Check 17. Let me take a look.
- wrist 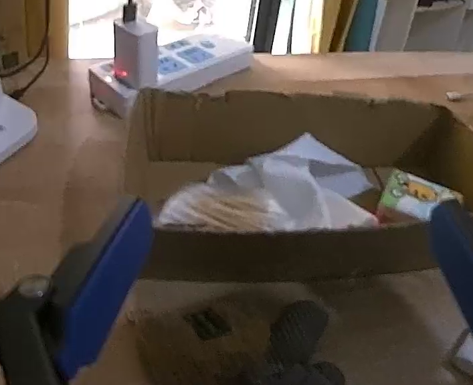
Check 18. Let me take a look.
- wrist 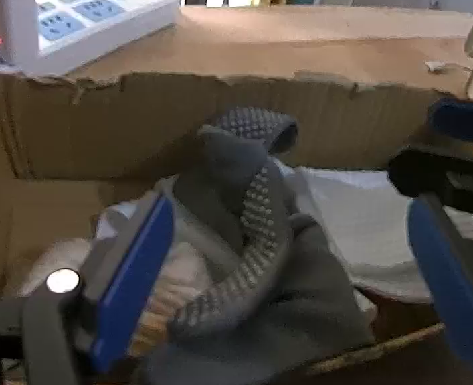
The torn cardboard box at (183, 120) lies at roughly 19.2 centimeters from the camera.
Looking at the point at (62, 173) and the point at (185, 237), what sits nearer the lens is the point at (185, 237).
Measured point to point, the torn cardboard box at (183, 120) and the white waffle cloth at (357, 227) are 9.5 centimeters apart.
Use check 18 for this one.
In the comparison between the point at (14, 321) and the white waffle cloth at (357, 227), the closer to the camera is the point at (14, 321).
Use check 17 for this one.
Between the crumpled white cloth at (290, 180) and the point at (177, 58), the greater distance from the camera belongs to the point at (177, 58).
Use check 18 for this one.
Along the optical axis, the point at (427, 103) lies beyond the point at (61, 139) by 3.7 centimeters.
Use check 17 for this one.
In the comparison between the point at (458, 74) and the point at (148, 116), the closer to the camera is the point at (148, 116).
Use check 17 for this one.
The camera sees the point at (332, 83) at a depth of 46.7 centimeters.
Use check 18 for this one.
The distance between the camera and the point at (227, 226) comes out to 16.2 centimeters.
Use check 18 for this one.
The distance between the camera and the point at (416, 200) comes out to 10.9 centimeters.
